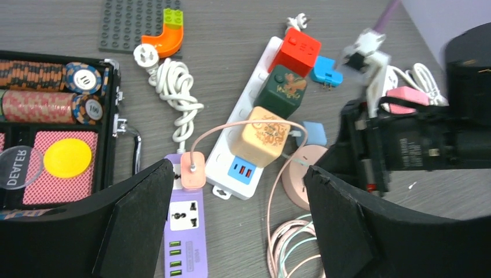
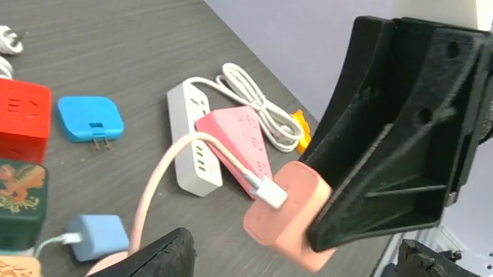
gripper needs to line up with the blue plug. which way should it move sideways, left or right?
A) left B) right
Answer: A)
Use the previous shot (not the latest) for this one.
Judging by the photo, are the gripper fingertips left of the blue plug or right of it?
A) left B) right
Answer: A)
